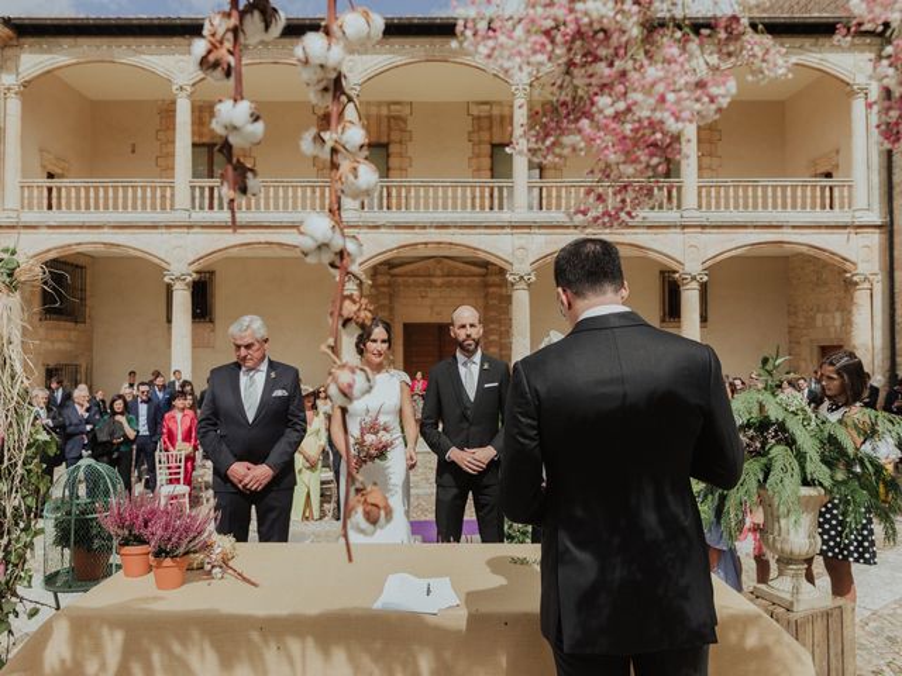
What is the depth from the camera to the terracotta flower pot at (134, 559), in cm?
280.5
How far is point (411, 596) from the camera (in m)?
2.525
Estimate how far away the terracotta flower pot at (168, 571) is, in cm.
267.2
